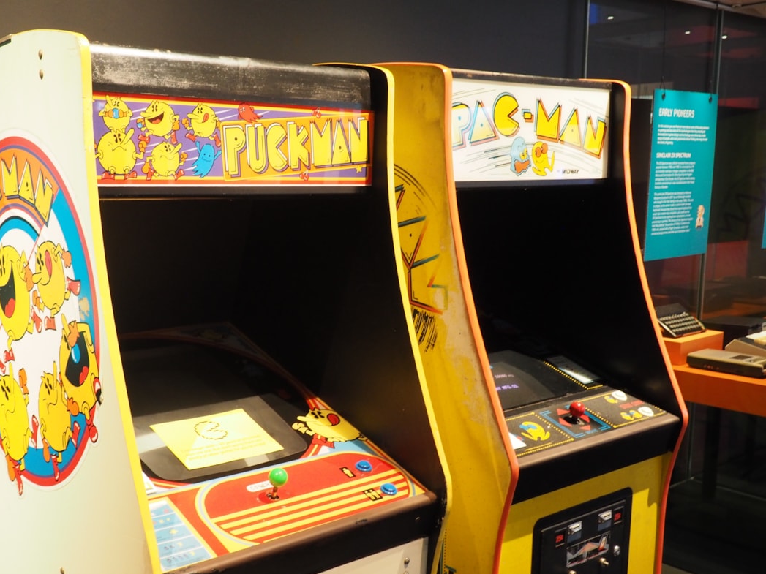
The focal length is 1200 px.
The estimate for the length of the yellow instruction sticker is 0.23 metres.
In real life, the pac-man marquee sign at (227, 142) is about 0.48 metres long.
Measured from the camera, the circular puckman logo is 2.10 metres away.
